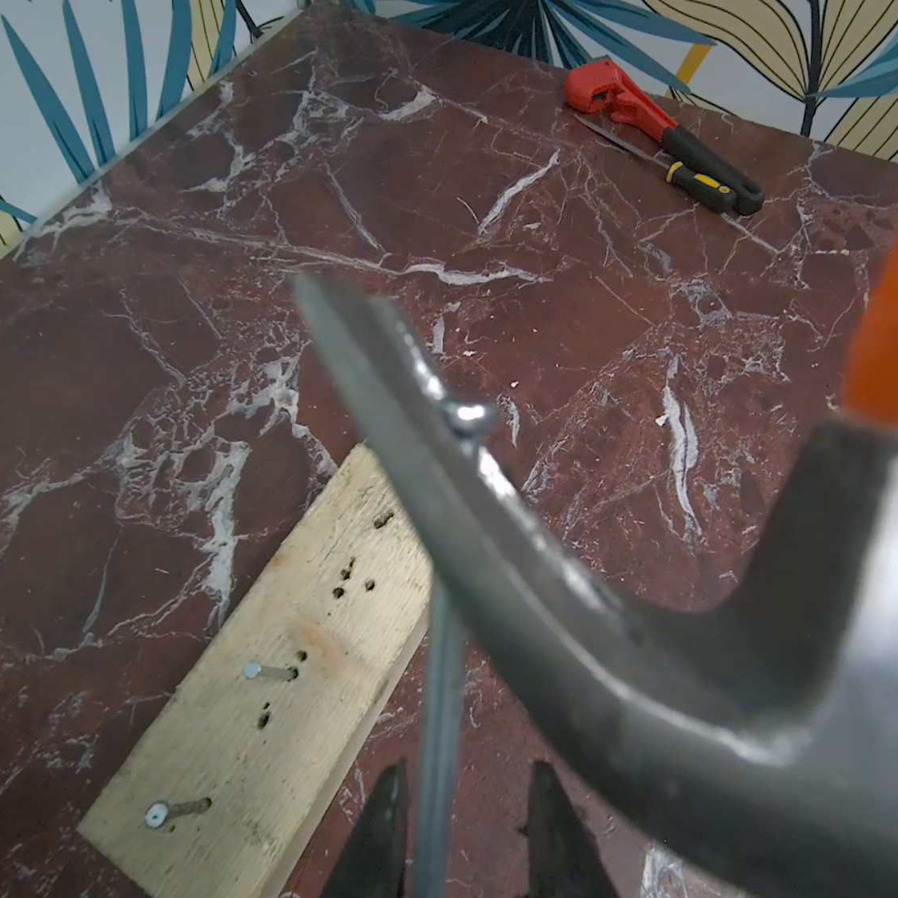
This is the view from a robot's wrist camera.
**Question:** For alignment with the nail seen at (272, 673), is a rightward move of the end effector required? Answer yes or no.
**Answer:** no

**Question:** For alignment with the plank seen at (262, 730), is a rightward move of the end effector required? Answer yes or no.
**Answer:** no

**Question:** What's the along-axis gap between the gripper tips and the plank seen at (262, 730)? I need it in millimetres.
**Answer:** 102 mm

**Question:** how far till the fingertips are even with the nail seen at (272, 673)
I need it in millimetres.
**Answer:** 120 mm

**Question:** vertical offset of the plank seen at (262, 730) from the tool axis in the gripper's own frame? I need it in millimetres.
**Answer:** 111 mm down

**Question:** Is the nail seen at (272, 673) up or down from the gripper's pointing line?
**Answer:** down

